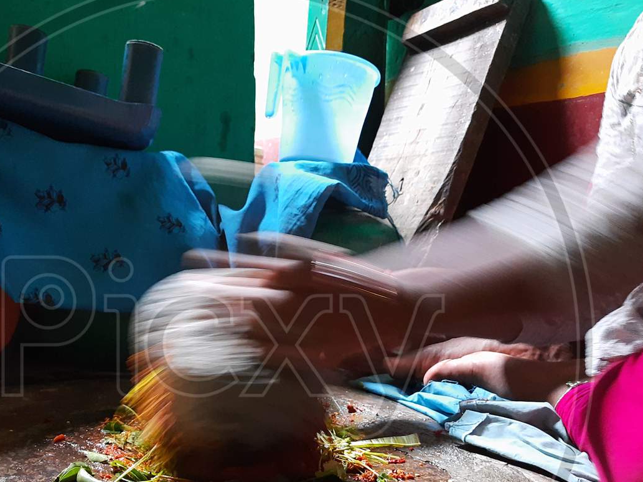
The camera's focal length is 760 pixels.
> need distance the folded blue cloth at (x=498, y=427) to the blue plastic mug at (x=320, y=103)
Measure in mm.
532mm
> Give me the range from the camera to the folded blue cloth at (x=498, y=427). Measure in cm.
68.6cm
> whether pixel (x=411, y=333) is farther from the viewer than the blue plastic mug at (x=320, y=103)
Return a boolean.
false
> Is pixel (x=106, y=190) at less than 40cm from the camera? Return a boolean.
false
